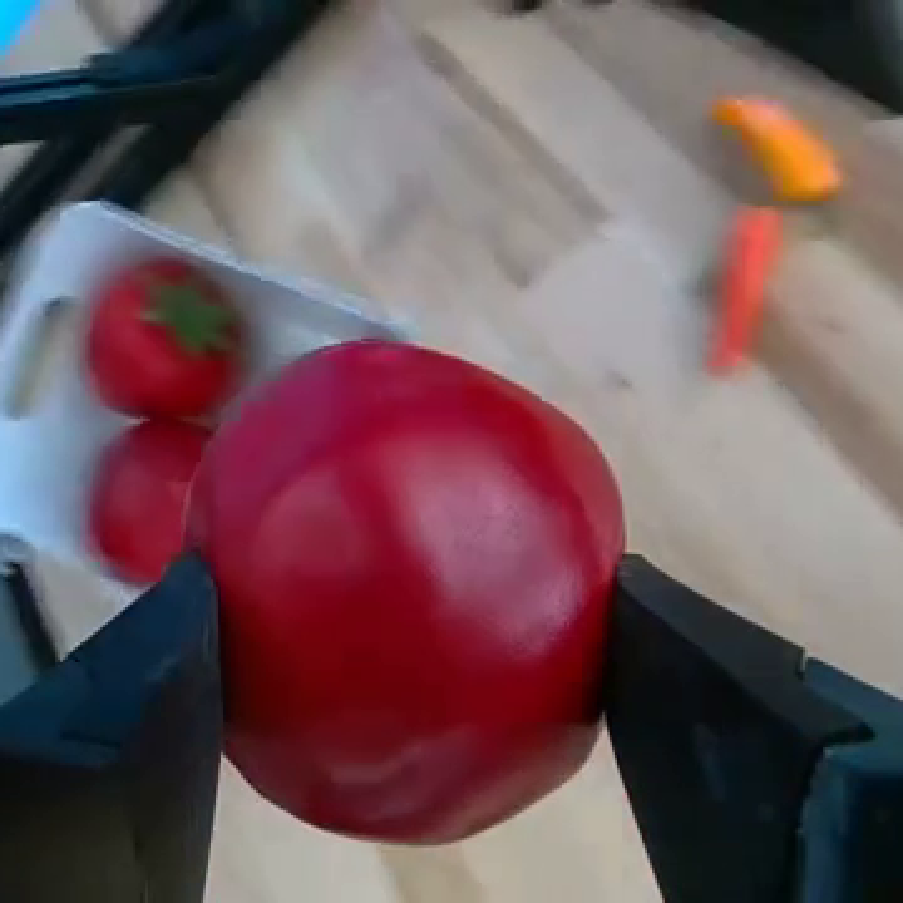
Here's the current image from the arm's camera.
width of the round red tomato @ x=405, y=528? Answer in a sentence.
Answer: The real width of the round red tomato @ x=405, y=528 is roughly 4.7 cm.
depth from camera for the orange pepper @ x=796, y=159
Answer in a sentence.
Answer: The orange pepper @ x=796, y=159 has a depth from the camera of 26.4 cm.
